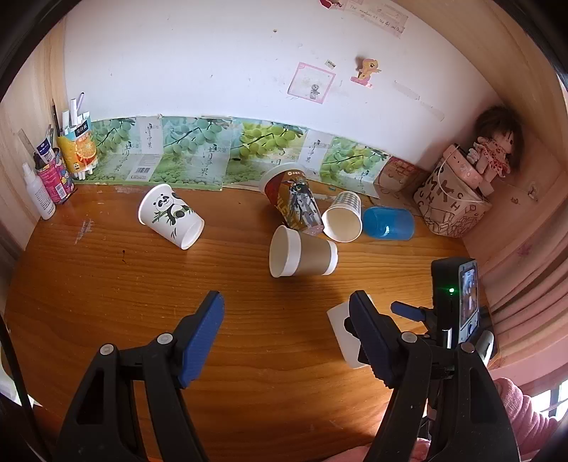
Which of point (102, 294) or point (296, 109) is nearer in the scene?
point (102, 294)

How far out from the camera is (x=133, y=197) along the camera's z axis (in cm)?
33.9

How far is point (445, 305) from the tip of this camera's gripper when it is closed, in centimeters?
13.4

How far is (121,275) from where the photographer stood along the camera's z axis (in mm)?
254

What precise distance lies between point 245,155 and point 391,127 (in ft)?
1.125

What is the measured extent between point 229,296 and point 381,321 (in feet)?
0.787

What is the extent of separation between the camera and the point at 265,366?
0.242 metres

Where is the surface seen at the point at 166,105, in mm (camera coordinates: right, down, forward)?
(-235, -264, 332)

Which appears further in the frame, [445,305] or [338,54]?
[338,54]

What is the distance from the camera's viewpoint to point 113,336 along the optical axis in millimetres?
202

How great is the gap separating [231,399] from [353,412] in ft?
0.553

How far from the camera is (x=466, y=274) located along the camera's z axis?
14.0 centimetres

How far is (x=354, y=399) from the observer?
233mm

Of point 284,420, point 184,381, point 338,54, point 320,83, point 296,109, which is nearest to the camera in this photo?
point 184,381

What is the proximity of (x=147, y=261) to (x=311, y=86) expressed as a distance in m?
0.416

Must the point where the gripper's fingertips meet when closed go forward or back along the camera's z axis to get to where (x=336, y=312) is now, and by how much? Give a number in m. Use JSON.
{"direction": "forward", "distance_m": 0.145}

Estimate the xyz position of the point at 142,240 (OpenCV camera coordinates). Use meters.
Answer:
(-0.228, 0.004, 0.297)

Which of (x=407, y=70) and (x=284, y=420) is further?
(x=407, y=70)

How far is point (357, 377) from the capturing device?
255 millimetres

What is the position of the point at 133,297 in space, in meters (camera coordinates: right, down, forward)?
(-0.210, 0.084, 0.243)

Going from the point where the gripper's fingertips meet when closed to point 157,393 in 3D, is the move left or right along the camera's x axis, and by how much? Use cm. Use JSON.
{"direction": "left", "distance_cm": 3.9}

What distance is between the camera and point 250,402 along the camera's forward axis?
0.687 ft

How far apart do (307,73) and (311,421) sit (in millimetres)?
550

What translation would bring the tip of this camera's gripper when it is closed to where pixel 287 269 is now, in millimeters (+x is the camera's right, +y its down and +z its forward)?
(4, 6, 149)

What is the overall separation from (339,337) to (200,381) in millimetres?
190

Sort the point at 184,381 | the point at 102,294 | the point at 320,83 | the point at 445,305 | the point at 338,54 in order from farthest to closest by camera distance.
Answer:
1. the point at 320,83
2. the point at 338,54
3. the point at 102,294
4. the point at 445,305
5. the point at 184,381

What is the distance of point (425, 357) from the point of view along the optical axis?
0.058 m
